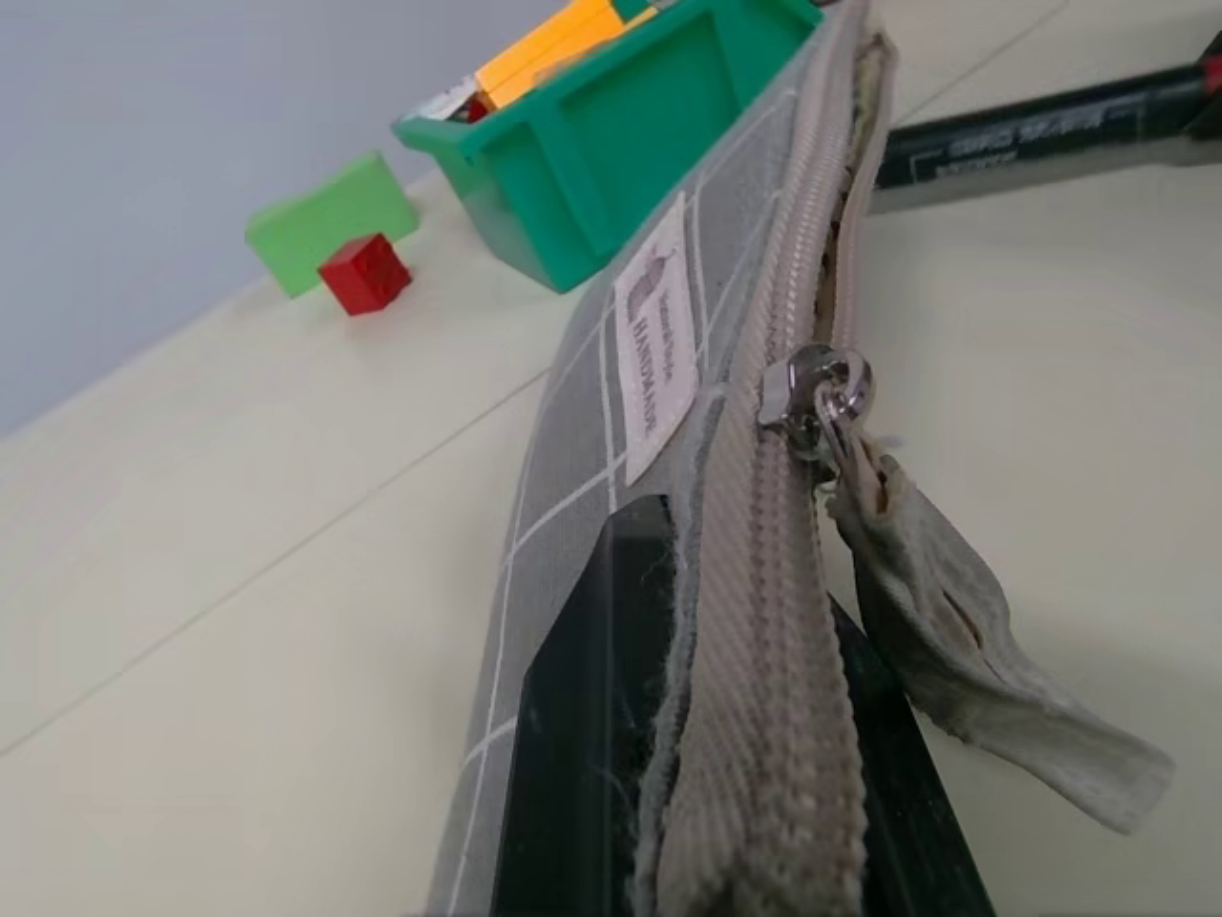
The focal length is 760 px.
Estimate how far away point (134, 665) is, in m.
0.249
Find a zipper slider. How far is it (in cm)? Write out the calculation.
Position in the image: (816, 392)
Edge pixels: (789, 443), (837, 349)
Size in pixels = sqrt((837 - 789)^2 + (443 - 349)^2) = 106 px
Physical size ≈ 1.1 cm
Depth = focal length * physical size / size in pixels = 760 * 1.1 / 106 = 7.9 cm
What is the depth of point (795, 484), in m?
0.072
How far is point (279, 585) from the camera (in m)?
0.248
